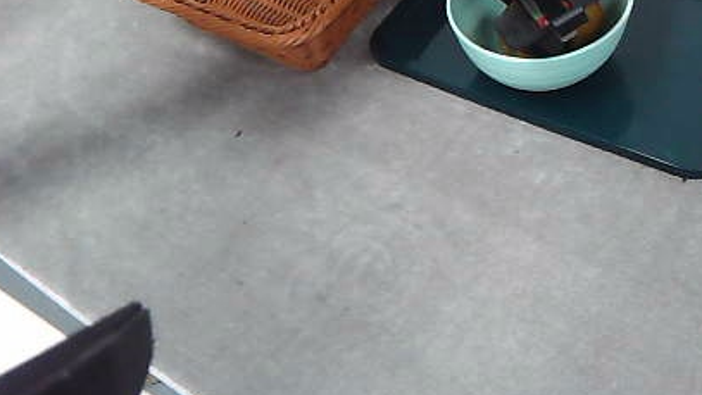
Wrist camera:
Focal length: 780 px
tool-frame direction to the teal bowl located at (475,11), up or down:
down
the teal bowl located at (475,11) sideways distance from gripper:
2.6 cm right
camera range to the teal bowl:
52.0 cm
